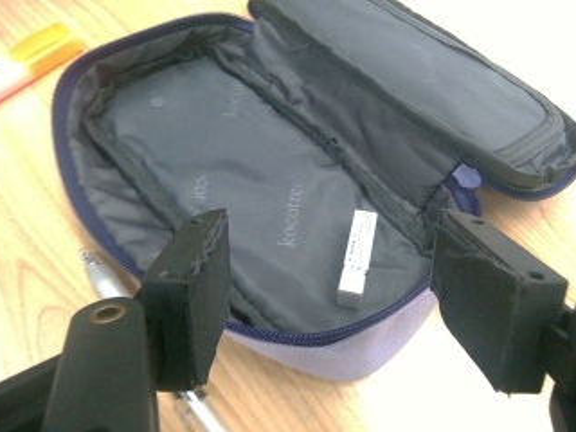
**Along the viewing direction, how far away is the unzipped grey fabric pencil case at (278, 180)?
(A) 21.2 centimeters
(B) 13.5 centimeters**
(A)

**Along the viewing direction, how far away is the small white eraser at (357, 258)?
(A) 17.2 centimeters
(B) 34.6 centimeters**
(A)

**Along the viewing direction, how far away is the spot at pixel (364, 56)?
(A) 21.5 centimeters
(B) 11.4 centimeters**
(A)

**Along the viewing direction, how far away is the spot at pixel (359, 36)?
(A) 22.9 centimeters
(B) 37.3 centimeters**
(A)

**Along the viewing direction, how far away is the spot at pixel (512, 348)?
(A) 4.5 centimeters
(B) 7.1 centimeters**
(B)

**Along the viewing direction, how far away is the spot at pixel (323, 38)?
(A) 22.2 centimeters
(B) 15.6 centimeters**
(A)

